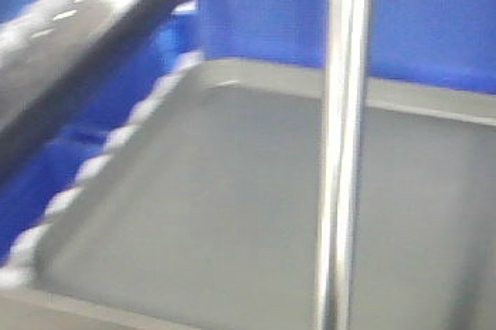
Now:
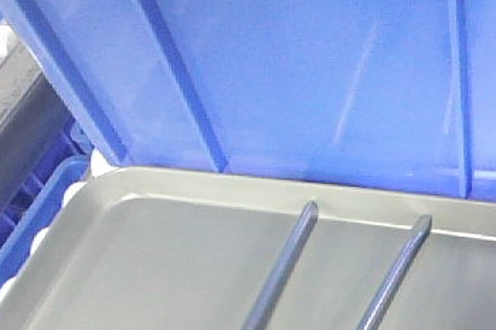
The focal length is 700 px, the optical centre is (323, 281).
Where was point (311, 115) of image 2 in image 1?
[382, 24]
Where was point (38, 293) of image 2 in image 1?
[153, 140]
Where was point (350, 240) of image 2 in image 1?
[399, 121]
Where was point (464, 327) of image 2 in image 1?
[488, 170]
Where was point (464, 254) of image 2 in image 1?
[483, 131]
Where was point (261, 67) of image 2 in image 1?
out of view
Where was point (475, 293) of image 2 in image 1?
[494, 152]
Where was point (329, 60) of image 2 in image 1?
out of view
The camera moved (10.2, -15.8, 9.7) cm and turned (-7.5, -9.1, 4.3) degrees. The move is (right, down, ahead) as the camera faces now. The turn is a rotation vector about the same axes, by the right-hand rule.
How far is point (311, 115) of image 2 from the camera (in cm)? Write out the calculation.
Match in image 1: (382, 24)
Lens distortion: small
Without the rotation = (382, 24) rotated by (7.5, 9.1, -4.3) degrees = (479, -103)
Shift in y = -103 - 115 = -218 px
Pixels from centre = -103 - 281 = -384 px
Depth = (focal length * move down - pixels from centre * move ahead) / shift = (700 * (-15.8) - (-384) * 9.7) / (-218) = (-11060 - (-3724.8)) / (-218) = -7335.2 / (-218) = 33.6 cm
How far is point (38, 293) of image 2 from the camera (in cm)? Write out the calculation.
Match in image 1: (153, 140)
Lens distortion: small
Without the rotation = (153, 140) rotated by (7.5, 9.1, -4.3) degrees = (250, 56)
Shift in y = 56 - 293 = -237 px
Pixels from centre = 56 - 281 = -225 px
Depth = (focal length * move down - pixels from centre * move ahead) / shift = (700 * (-15.8) - (-225) * 9.7) / (-237) = (-11060 - (-2182.5)) / (-237) = -8877.5 / (-237) = 37.5 cm
